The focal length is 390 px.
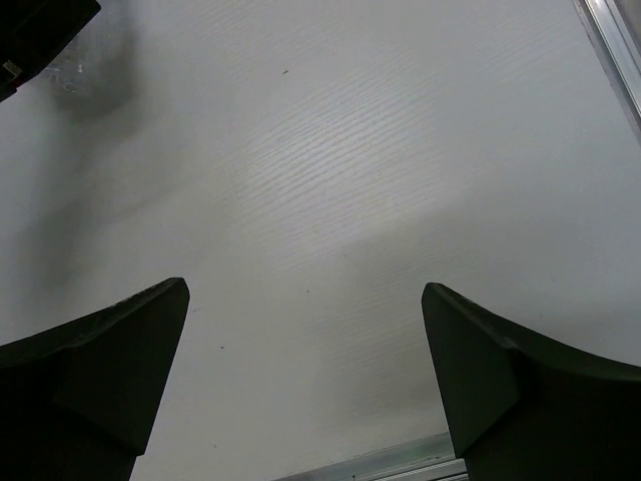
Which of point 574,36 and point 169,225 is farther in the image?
point 169,225

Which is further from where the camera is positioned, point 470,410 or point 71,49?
point 71,49

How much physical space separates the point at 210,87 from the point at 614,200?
305mm

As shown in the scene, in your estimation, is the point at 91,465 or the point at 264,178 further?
the point at 264,178

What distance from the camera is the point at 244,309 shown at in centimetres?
32.1

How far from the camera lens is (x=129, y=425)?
0.345 ft

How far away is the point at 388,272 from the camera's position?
290mm

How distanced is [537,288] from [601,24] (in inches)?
6.80

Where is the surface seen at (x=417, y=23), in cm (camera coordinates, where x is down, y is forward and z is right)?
(-15.8, 27.5, 6.8)

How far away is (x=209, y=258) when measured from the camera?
0.327 meters

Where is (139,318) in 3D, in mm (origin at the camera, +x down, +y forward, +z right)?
(20, 110, -51)

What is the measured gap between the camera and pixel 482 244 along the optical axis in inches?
10.70

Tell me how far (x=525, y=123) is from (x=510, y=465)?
24.0 centimetres

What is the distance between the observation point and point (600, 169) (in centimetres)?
25.1

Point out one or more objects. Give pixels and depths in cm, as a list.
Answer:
- metal rail [401,461]: 30.0 cm

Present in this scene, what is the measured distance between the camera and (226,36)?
1.028 feet

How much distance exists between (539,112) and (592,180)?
56mm

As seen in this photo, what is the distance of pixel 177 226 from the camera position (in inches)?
13.12
